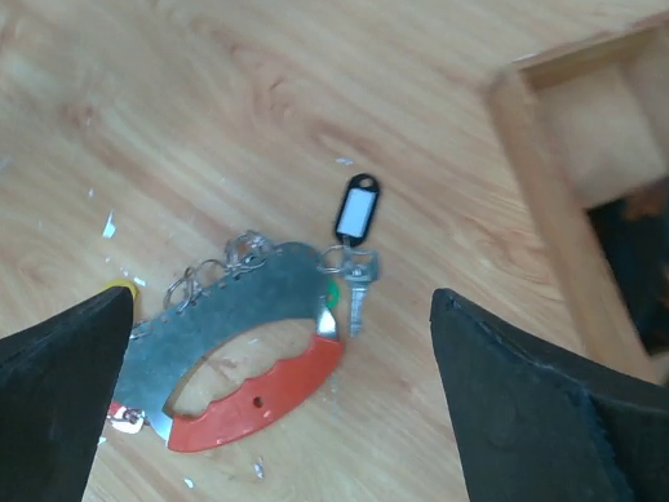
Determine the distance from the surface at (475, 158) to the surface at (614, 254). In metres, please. Approximately 0.10 meters
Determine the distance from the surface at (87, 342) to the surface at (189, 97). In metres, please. Approximately 0.25 meters
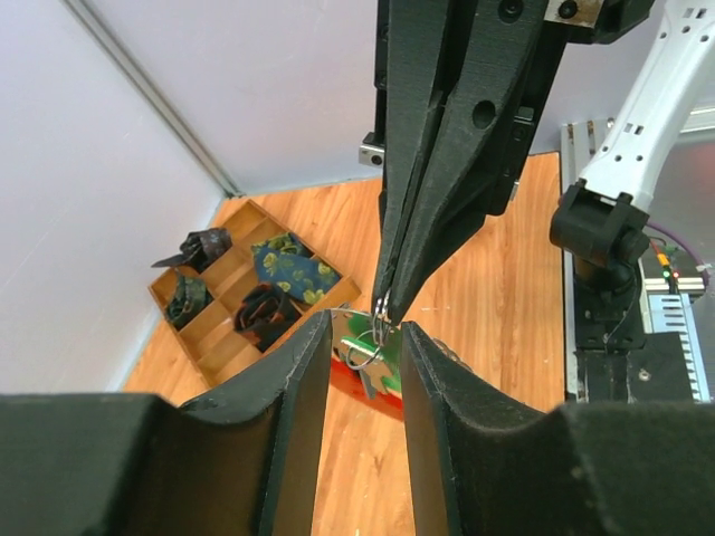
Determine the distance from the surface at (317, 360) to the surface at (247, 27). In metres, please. Approximately 0.75 meters
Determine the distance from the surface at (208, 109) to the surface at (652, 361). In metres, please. Approximately 0.85 meters
